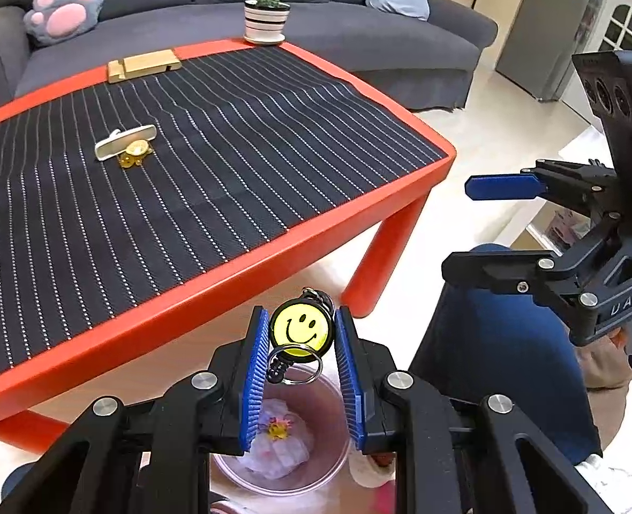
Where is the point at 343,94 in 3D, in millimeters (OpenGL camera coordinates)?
(46, 256, -474)

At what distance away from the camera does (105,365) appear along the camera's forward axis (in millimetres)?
207

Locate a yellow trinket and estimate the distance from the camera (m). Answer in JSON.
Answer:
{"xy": [135, 155], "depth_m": 0.297}

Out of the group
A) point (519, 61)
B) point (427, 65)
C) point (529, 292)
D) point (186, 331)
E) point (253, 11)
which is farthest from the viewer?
point (519, 61)

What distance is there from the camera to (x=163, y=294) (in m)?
0.226

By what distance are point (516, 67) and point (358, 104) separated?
3.331 metres

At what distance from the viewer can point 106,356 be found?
0.203 metres

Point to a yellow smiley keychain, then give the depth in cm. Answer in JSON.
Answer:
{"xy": [302, 323], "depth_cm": 12.0}

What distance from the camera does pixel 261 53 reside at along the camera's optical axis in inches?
21.25

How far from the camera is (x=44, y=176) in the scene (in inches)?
10.34

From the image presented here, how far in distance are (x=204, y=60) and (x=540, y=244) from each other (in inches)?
37.14

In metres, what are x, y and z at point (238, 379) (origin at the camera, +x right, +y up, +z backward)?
(-0.020, -0.032, -0.081)

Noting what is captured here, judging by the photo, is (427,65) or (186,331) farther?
(427,65)

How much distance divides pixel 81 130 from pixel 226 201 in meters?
0.246

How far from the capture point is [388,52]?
1.063 m

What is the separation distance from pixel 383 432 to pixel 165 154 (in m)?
0.344

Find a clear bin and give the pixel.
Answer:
(330, 463)

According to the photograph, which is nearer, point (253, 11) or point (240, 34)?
point (253, 11)

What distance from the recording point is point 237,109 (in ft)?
1.282

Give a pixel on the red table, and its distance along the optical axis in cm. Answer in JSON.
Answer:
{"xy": [170, 320], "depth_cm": 22.7}

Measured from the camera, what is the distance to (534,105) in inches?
92.57
